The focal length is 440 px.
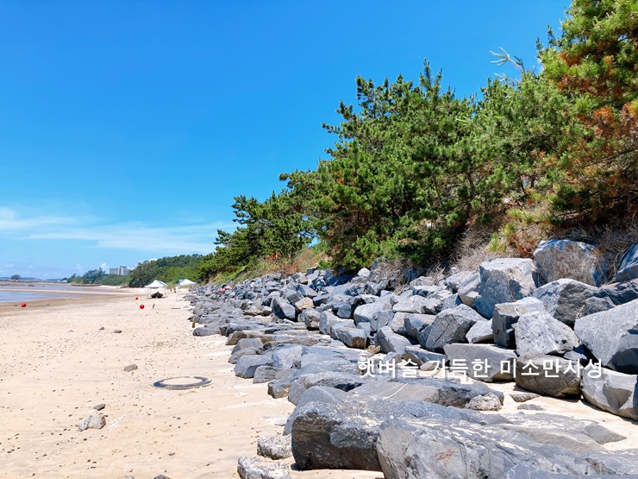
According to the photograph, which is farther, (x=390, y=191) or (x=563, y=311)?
(x=390, y=191)

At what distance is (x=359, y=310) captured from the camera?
9.49 meters

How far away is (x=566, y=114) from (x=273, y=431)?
6.81m

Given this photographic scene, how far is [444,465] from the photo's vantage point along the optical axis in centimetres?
228

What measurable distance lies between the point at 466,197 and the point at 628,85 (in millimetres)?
4514

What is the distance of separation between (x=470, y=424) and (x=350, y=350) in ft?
16.0

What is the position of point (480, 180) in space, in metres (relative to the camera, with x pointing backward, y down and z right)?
(-10.10, -1.35, 3.73)

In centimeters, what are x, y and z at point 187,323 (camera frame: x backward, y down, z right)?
(-1717, 328, -516)

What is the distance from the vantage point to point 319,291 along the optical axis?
15719 millimetres

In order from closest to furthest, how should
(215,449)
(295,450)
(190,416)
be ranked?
1. (295,450)
2. (215,449)
3. (190,416)

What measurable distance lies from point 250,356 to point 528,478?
19.5 feet

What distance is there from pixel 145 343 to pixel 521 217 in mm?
9648

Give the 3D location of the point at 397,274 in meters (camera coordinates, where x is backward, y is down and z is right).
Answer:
(-11.30, 0.89, 2.04)

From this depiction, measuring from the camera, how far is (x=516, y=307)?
5.36 meters

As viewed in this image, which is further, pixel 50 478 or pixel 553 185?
pixel 553 185

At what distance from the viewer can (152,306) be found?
30531mm

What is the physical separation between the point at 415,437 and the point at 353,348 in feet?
19.0

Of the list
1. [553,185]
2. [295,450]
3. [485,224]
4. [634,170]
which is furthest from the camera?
[485,224]

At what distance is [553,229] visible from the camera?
7070 millimetres

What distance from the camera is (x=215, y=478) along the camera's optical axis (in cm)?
321

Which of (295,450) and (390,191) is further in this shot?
(390,191)

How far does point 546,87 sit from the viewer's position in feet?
28.3

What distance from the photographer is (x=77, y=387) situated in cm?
657
